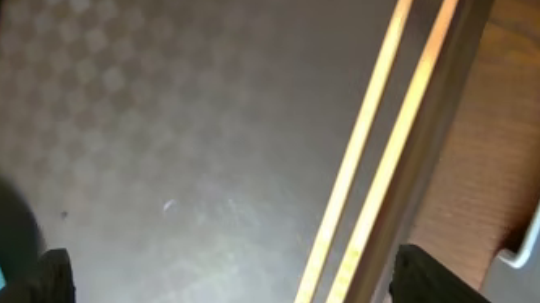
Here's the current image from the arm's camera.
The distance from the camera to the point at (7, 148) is 0.297 meters.
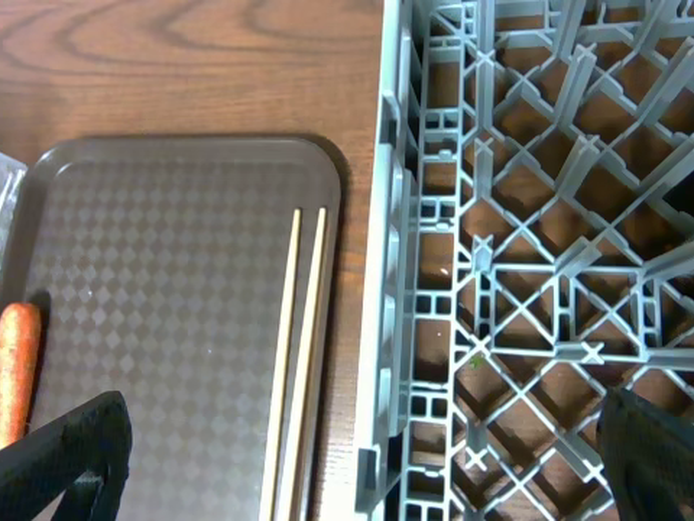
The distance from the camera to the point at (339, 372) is 0.339 meters.
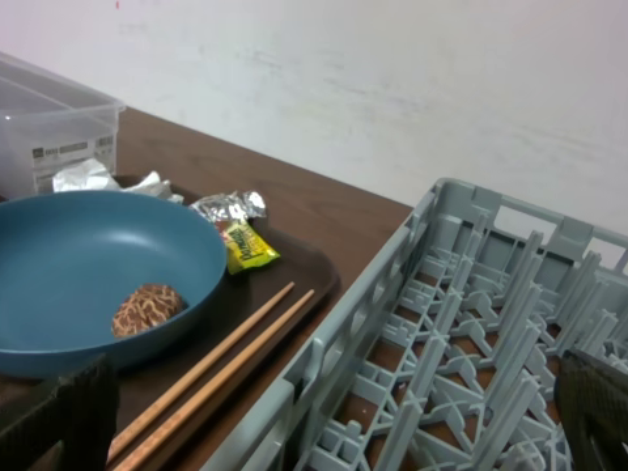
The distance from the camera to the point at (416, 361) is 0.327 meters.
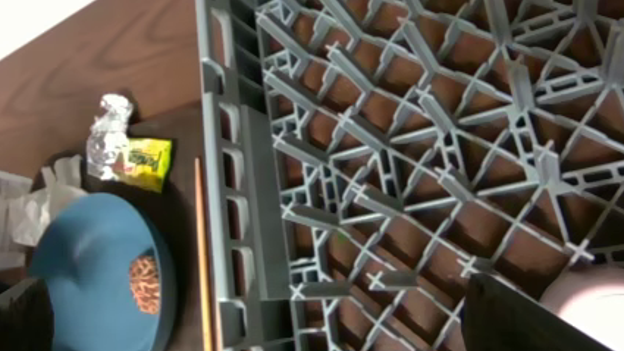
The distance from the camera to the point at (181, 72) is 0.524 meters.
